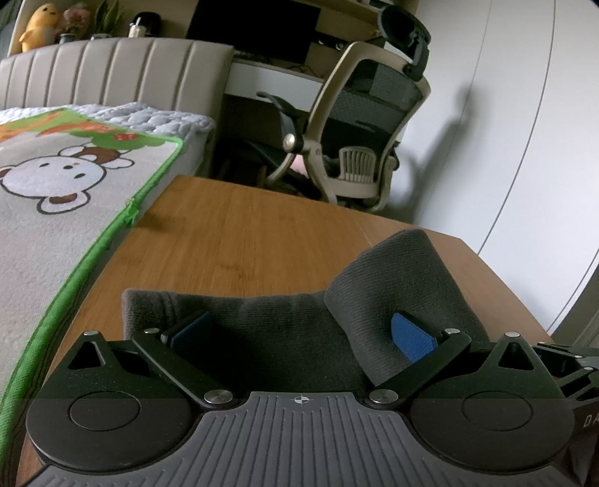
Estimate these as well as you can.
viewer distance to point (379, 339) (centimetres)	14
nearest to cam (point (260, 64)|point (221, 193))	point (221, 193)
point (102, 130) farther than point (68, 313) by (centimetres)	34
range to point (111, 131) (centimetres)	48
